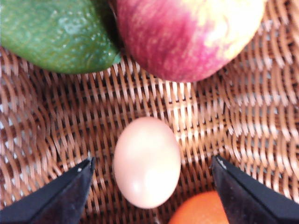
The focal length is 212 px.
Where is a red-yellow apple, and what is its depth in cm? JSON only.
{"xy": [187, 37], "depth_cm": 8.5}
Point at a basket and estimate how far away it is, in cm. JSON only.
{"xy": [195, 112], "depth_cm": 16.1}
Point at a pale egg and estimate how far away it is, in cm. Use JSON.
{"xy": [147, 160], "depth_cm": 12.3}
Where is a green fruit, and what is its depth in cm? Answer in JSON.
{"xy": [56, 35], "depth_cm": 10.0}
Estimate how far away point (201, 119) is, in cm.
16.2
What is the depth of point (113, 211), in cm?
16.6
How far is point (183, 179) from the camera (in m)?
0.168
